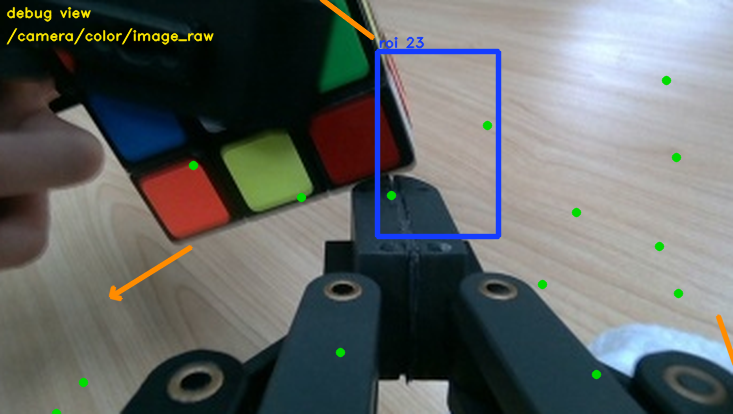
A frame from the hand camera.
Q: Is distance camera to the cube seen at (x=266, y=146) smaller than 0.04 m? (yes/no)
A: no
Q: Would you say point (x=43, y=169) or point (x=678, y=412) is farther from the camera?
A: point (x=43, y=169)
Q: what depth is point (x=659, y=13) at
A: 0.379 m
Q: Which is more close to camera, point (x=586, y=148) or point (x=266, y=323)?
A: point (x=266, y=323)
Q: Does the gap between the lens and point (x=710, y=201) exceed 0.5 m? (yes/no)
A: no
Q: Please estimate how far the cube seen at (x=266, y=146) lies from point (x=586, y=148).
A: 0.215 m
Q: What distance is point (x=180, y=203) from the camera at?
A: 0.107 m
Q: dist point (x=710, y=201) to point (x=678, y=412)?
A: 0.183 m
